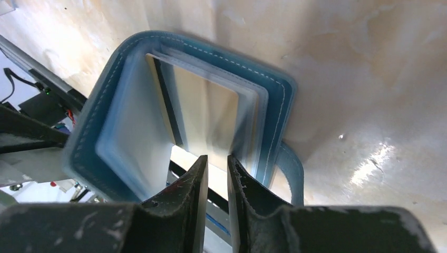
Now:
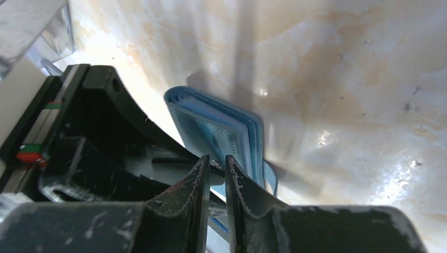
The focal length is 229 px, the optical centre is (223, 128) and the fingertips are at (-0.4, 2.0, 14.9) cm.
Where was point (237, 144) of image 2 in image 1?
[250, 120]
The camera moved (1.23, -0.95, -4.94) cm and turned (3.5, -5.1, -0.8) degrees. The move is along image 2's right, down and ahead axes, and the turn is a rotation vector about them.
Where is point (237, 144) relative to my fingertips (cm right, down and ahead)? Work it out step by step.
Match in image 1: (250, 120)
Lens distortion: small
Without the rotation = (250, 120) rotated by (-3.5, 5.1, 0.8) degrees = (271, 135)
Disparity in x = 271 - 237 = 34 px
Pixels from centre = 271 - 223 = 48 px
Depth = (focal length * move right - pixels from centre * move ahead) / disparity = (229 * 1.23 - 48 * (-4.94)) / 34 = (281.67 - (-237.12)) / 34 = 518.79 / 34 = 15.3 cm
Right of the camera = (x - centre x) * depth / focal length = (237 - 223) * 15.3 / 229 = 0.9 cm
Down from the camera = (y - centre y) * depth / focal length = (144 - 128) * 15.3 / 229 = 1.1 cm
Offset = (right, down, depth) - fingertips = (0.9, 1.1, 15.3) - (-0.4, 2.0, 14.9) = (1.3, -0.9, 0.4) cm
Would closing now pinch that exact spot? maybe
